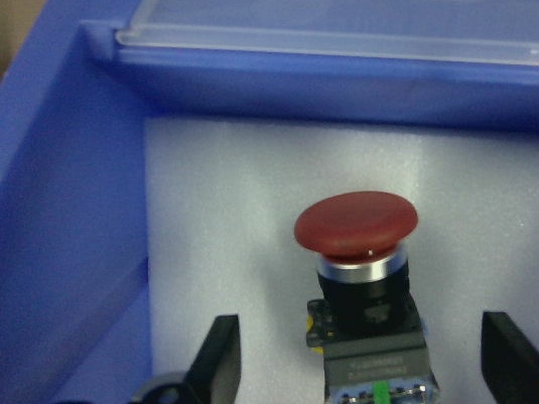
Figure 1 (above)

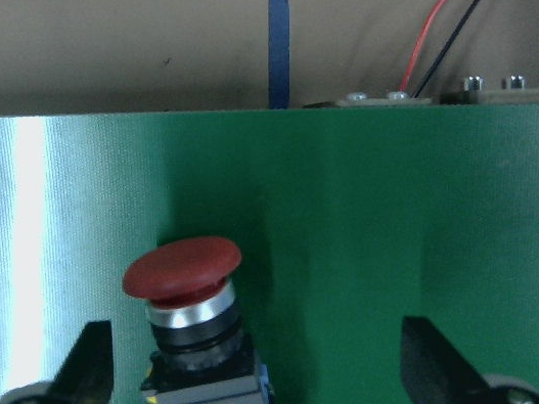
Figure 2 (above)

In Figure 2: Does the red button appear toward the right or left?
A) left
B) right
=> A
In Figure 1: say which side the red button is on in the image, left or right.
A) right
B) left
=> A
